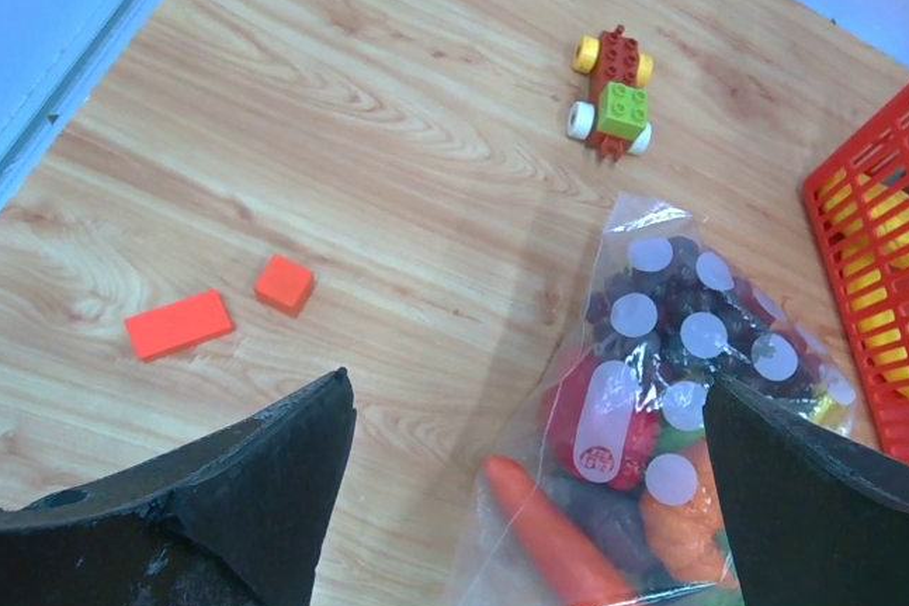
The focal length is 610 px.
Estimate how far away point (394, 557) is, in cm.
35.5
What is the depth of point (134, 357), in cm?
34.1
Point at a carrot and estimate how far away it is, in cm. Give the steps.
Location: (592, 588)
Edges: (545, 579), (594, 543)
Size in the image = √((594 - 545)² + (579 - 543)²) = 61 px
True size ≈ 3.3 cm
Depth = focal length × true size / size in the image = 610 × 3.3 / 61 = 33.0 cm
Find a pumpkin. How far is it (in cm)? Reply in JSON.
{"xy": [683, 527], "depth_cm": 30.6}
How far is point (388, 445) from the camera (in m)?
0.372
